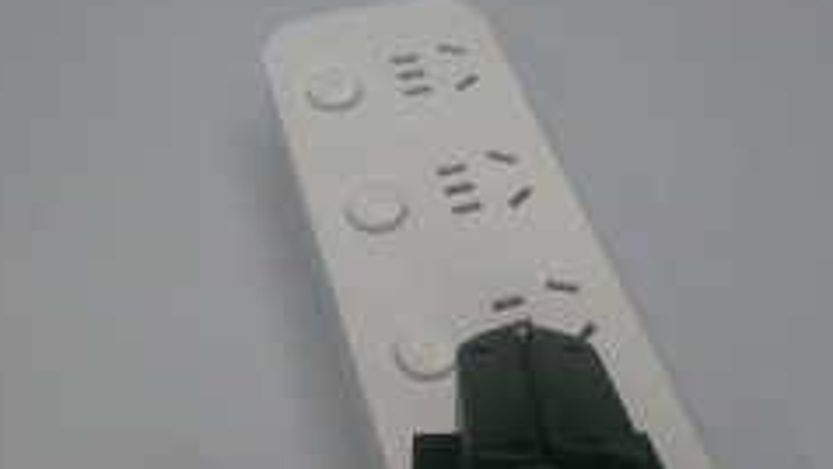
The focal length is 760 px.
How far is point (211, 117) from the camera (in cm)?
24.4
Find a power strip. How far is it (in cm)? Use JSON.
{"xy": [449, 229], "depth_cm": 18.8}
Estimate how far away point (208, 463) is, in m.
0.190
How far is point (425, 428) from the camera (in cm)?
16.4
